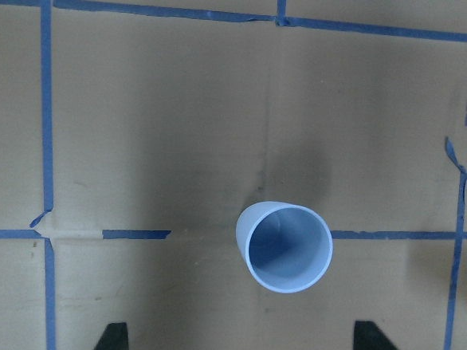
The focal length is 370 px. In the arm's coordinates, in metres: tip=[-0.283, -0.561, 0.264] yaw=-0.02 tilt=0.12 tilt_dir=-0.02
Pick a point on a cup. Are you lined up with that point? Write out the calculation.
Cup: pixel (284, 238)
Where the gripper would land: (198, 219)
Gap right in the picture: about 0.097 m
Gap up in the picture: about -0.023 m
Picture right, in the arm's axes = (cos(yaw), sin(yaw)) = (cos(-0.02), sin(-0.02)) = (1.000, -0.020)
Picture up, in the arm's axes = (-sin(yaw), cos(yaw)) = (0.020, 1.000)
Move = gap right * picture right + gap up * picture up = 0.097 * (1.000, -0.020) + (-0.023) * (0.020, 1.000) = (0.097, -0.025) m
New position = tip + move = (-0.283, -0.561) + (0.097, -0.025) = (-0.186, -0.586) m
Length of the move = sqrt(0.097^2 + (-0.025)^2) = 0.100 m
Lined up (within 0.02 m)? 0.100 >= 0.02, so no
